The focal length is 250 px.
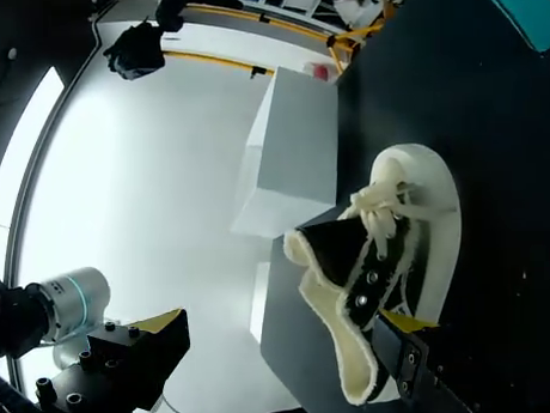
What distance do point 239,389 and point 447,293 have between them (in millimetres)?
1667

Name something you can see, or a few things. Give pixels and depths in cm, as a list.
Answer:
- shoe [383, 266]: 17.1 cm

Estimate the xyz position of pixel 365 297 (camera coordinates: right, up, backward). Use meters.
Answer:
(0.064, -0.064, -0.163)

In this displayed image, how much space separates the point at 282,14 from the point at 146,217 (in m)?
2.000

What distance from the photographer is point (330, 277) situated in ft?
0.537

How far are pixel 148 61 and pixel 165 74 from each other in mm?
689

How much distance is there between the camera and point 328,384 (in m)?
0.304

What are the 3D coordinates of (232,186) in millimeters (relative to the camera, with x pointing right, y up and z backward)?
(-286, 139, -1686)

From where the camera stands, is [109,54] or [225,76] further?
[225,76]

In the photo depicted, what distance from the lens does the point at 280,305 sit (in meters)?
0.600

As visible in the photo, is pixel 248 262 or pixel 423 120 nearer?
pixel 423 120

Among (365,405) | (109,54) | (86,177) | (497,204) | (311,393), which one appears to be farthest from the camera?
(86,177)

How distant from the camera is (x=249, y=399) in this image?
4.365 ft

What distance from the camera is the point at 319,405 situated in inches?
11.95

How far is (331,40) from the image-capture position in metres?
1.710

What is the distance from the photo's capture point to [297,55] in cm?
199.0

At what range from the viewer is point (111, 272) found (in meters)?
1.351

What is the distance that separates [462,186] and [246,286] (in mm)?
1508
